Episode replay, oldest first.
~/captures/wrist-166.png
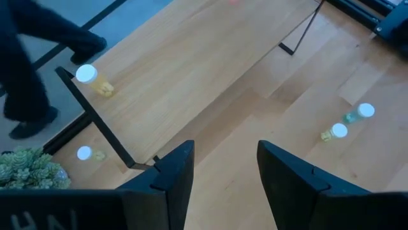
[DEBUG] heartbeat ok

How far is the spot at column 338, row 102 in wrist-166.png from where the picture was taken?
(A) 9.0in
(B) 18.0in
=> B
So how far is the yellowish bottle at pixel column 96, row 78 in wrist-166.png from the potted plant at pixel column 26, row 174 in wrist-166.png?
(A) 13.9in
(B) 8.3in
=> B
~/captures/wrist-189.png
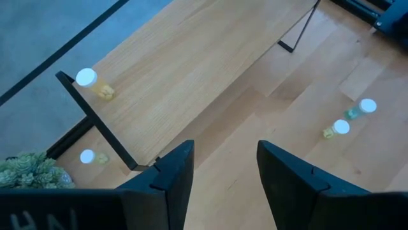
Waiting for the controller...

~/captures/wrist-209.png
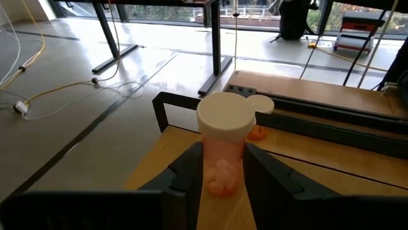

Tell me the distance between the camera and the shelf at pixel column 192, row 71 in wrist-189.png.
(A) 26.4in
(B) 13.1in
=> B
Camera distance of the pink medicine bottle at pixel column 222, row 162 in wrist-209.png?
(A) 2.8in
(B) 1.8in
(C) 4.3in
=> C
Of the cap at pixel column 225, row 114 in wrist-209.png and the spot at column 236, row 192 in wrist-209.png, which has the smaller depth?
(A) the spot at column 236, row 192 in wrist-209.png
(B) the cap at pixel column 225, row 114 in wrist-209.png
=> B
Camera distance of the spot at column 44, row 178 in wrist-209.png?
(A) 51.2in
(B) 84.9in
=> A
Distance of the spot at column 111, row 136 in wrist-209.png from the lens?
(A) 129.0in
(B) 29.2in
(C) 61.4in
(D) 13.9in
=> C
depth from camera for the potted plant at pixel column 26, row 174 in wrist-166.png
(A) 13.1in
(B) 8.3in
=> A
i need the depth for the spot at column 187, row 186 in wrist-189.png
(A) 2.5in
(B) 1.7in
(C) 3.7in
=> C
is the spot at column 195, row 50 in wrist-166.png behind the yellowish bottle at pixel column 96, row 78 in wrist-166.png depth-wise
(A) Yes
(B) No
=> A
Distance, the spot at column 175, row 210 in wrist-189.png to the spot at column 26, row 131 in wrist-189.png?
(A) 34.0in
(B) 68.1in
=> B
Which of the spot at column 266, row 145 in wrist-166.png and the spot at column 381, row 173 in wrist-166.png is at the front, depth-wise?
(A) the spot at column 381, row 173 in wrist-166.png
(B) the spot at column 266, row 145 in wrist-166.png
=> B
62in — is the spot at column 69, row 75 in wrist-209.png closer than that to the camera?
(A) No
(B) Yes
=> A
